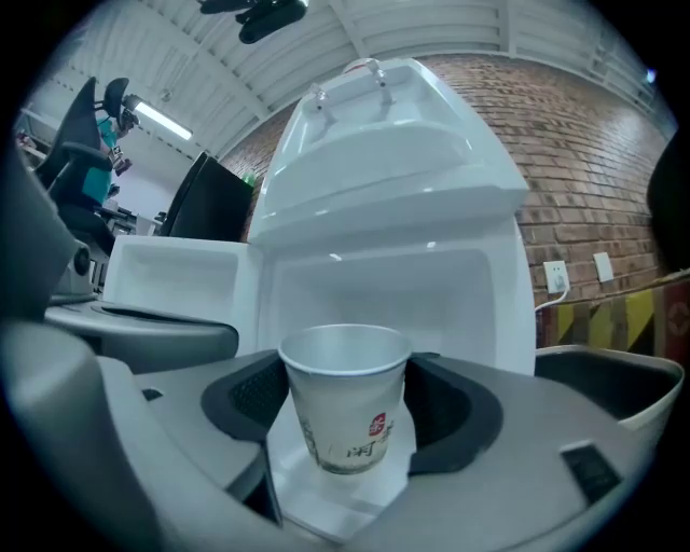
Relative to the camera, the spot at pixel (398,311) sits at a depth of 0.267m.
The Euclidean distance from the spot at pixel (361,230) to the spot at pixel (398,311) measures 0.167m.
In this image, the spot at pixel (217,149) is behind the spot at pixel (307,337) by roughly 1.985m.
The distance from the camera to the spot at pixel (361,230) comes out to 0.165m.
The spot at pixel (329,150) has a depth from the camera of 0.127m.
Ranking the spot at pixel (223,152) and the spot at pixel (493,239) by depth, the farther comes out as the spot at pixel (223,152).
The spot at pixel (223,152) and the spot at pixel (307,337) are 3.798m apart.
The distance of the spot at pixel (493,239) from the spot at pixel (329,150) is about 0.170m.
